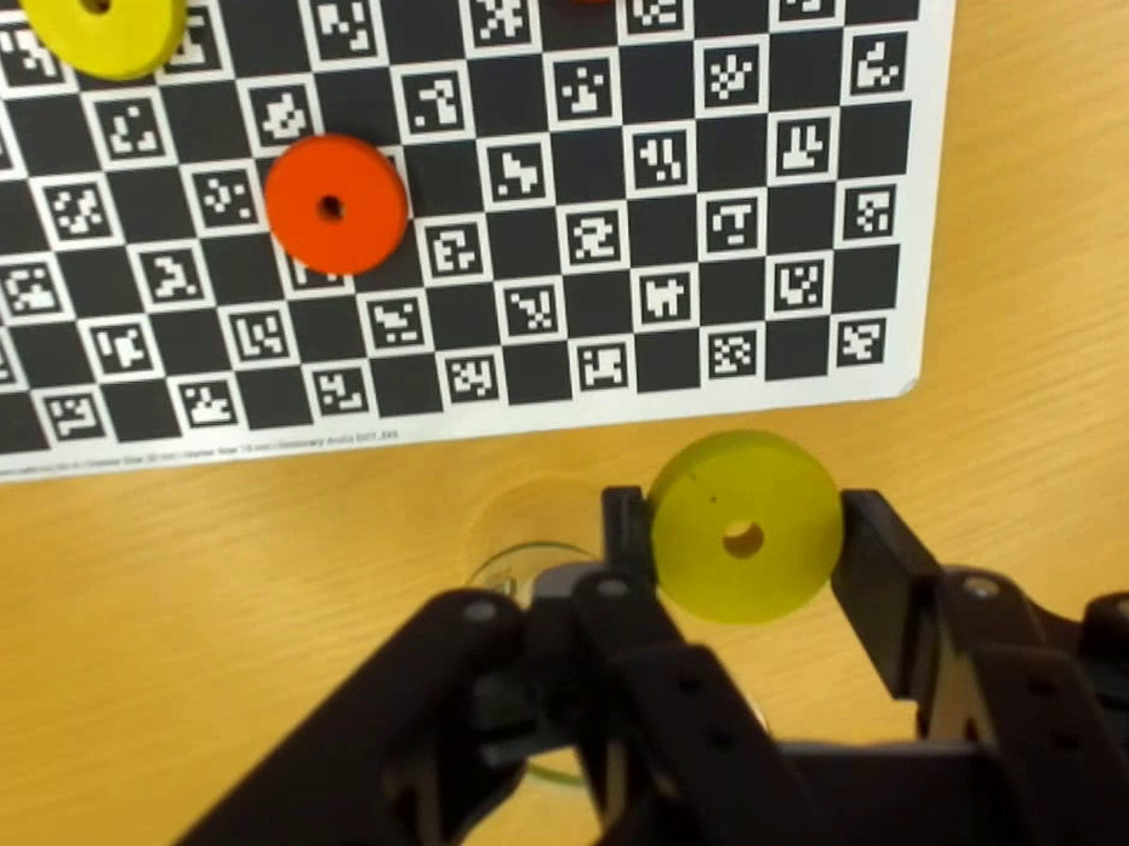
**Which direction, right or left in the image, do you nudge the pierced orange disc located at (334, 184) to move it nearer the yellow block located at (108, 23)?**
left

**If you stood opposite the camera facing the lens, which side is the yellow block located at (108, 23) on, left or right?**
right

